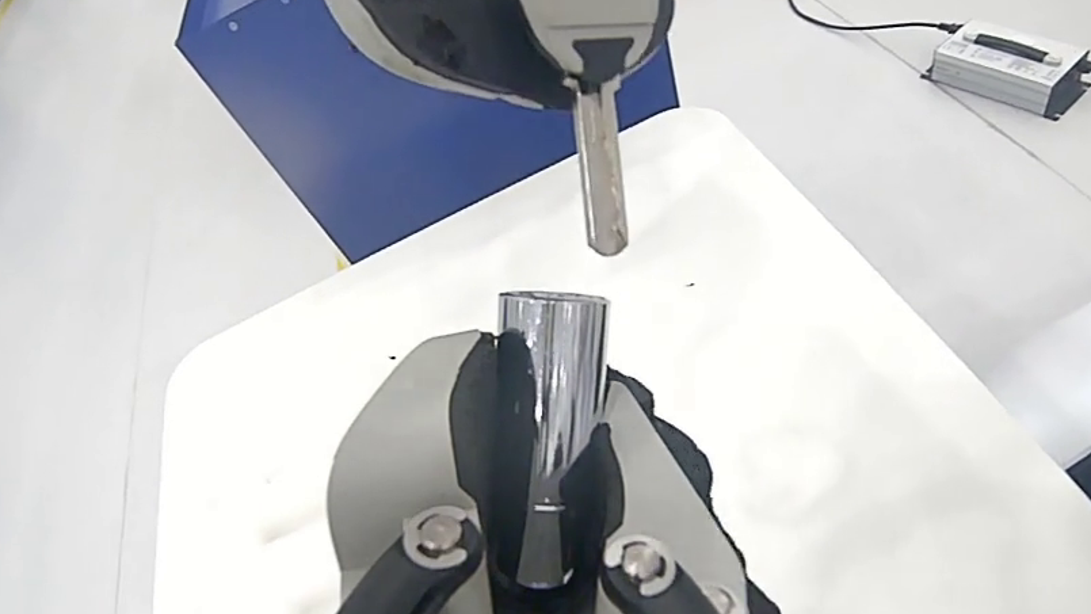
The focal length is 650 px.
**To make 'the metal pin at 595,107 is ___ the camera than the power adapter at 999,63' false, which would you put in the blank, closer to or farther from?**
Farther from

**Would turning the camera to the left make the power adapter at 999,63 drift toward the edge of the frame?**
Yes

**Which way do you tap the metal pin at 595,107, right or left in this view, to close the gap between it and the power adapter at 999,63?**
Right

